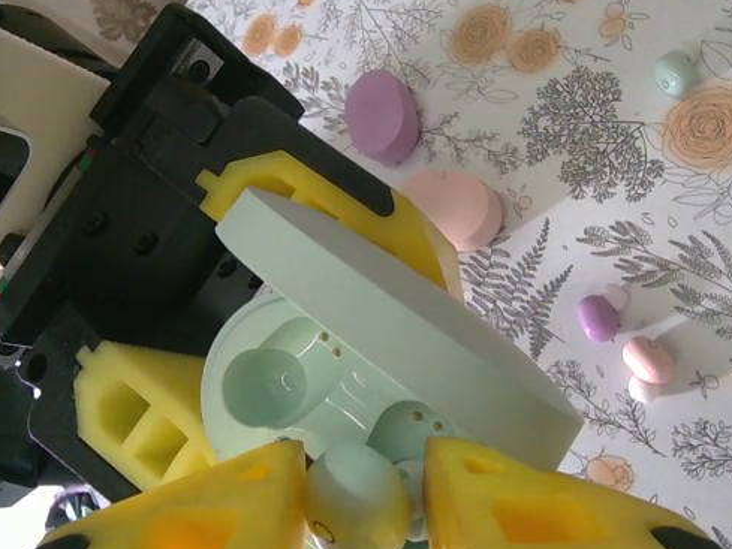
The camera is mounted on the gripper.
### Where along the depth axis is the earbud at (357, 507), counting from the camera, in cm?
About 8.3 centimeters.

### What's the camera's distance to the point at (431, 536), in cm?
About 9.1 centimeters.

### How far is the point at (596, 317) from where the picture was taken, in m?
About 0.261 meters.

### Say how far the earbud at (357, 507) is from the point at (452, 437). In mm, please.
About 19 millimeters.

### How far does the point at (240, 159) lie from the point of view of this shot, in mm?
About 115 millimeters.

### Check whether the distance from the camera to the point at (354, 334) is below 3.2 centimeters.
Nope.

